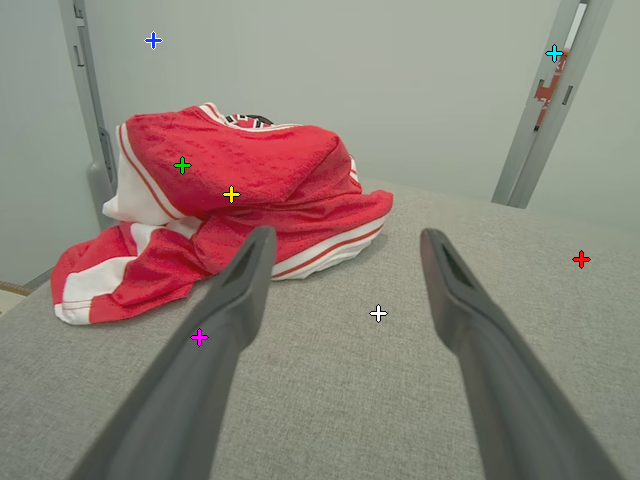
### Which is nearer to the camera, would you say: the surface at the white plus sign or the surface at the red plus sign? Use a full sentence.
When the surface at the white plus sign and the surface at the red plus sign are compared by distance to the camera, the closer is the surface at the white plus sign.

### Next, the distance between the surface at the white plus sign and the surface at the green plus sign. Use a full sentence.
Taking depth into account, the surface at the white plus sign and the surface at the green plus sign are 0.176 meters apart.

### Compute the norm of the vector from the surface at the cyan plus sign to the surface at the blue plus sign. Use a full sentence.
The surface at the blue plus sign lies at a distance from the surface at the cyan plus sign of about 0.817 meters.

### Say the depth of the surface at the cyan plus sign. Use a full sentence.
In this image, the depth of the surface at the cyan plus sign is roughly 0.599 meters.

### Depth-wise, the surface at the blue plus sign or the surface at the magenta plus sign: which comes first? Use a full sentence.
Between the surface at the blue plus sign and the surface at the magenta plus sign, the lens is nearest to the surface at the magenta plus sign.

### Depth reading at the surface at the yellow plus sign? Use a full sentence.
The estimated depth of the surface at the yellow plus sign from the camera is 0.252 meters.

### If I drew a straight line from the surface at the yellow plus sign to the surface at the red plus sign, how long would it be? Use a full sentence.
Going straight from the surface at the yellow plus sign to the surface at the red plus sign covers 0.351 meters.

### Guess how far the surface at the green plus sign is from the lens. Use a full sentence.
The surface at the green plus sign sits 0.244 meters from the camera.

